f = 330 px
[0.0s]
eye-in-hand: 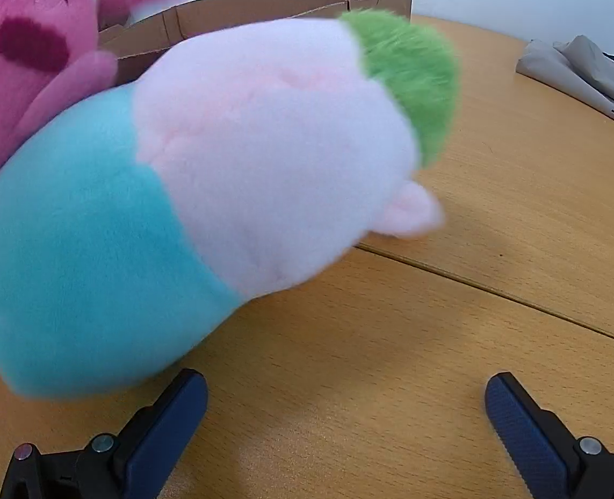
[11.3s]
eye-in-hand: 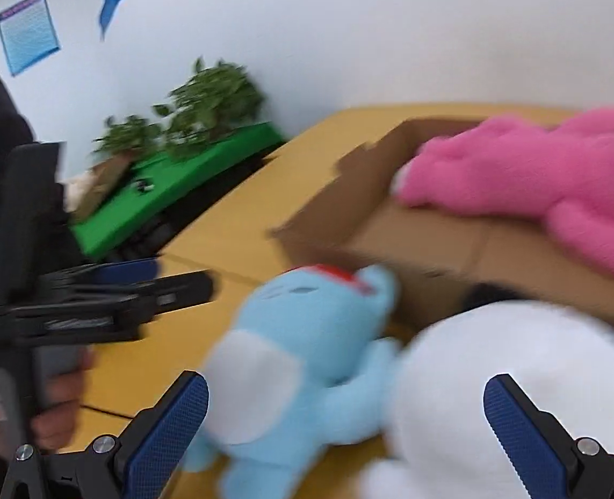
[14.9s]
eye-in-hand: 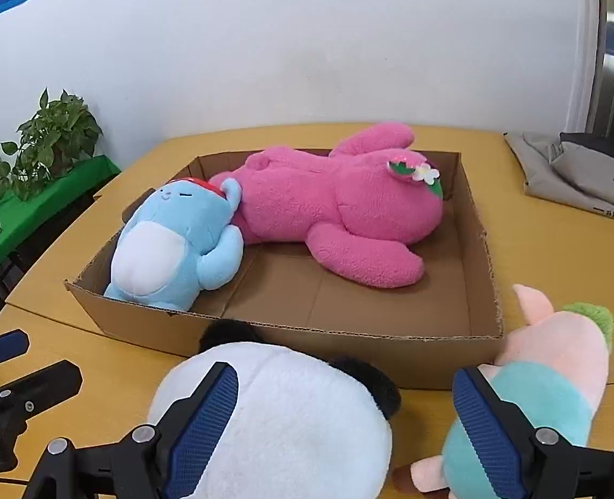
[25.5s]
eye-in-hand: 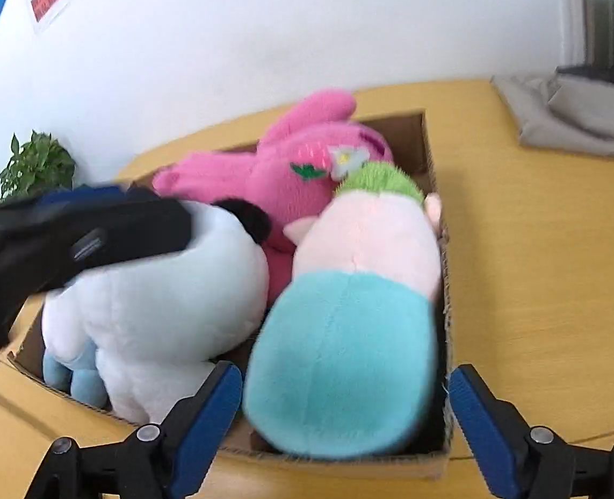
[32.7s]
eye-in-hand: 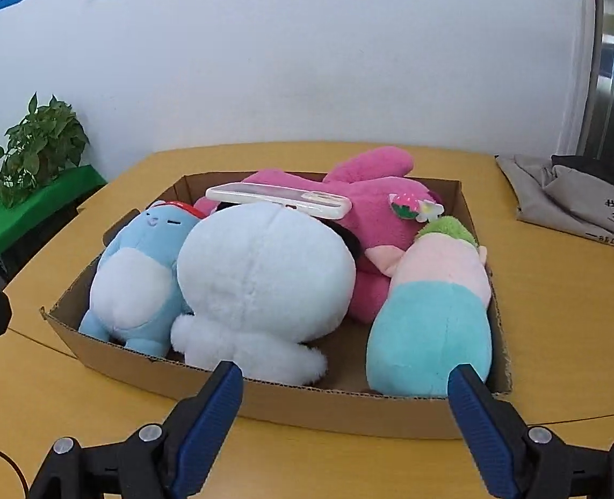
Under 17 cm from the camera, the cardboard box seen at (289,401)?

No.

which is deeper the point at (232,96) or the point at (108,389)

The point at (232,96).

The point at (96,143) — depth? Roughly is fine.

About 105 cm.

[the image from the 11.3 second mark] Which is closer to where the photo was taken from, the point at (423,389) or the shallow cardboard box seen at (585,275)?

The point at (423,389).

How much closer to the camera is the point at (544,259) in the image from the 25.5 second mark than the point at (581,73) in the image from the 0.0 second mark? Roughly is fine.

4 cm.

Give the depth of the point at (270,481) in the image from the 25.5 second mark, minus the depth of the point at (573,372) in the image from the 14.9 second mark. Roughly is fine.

4 cm.

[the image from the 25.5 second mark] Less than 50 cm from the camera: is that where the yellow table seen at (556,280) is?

Yes.

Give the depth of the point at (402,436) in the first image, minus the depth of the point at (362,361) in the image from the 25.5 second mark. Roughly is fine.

-3 cm.

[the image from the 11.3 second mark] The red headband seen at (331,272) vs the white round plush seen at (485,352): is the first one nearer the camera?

No.

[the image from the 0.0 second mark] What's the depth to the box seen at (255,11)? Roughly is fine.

About 40 cm.

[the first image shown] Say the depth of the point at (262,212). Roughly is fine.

About 7 cm.

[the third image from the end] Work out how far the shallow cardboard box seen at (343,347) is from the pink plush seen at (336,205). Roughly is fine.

About 19 cm.

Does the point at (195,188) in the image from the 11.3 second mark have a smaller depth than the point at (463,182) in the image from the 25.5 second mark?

No.

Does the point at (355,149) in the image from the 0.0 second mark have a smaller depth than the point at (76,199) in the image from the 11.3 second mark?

Yes.

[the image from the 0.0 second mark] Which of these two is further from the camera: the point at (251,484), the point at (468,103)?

The point at (468,103).

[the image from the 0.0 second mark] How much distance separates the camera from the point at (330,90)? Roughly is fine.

About 7 cm.

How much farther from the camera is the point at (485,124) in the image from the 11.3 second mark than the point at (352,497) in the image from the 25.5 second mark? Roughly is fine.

17 cm.

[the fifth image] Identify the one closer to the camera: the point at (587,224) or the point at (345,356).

The point at (345,356).

